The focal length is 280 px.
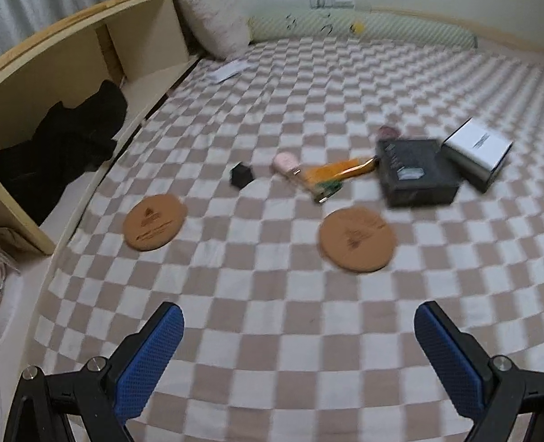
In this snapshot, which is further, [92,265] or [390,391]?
[92,265]

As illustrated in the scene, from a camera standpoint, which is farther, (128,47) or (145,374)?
(128,47)

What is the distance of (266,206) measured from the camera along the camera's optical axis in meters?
0.371

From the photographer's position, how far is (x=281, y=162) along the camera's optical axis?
402mm

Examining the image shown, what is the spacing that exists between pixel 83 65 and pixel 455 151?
0.931 meters

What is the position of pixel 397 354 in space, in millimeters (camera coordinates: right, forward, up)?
(117, 223, -128)

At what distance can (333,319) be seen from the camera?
10.22 inches

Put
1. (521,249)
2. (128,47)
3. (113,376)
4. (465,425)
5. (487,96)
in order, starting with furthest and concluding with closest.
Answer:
(128,47) → (487,96) → (521,249) → (465,425) → (113,376)

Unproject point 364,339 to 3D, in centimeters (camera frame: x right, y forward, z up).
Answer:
(8.7, 24.1, -11.5)

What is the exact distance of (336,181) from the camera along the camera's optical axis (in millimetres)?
385

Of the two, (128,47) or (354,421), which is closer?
(354,421)

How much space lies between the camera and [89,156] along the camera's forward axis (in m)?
0.412

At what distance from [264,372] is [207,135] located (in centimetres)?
40.7

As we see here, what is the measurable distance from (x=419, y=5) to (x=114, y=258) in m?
1.259

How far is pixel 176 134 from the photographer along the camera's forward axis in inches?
19.85

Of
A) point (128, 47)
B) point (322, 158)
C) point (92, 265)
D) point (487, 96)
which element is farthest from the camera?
point (128, 47)

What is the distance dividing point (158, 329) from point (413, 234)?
1.025ft

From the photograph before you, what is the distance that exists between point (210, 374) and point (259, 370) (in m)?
0.048

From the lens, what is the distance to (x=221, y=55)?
752 mm

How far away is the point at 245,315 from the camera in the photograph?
0.892 feet

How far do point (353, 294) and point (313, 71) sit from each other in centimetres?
59.3

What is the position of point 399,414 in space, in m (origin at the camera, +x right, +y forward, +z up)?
(0.110, 0.184, -0.174)

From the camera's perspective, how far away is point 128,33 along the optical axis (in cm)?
64.8
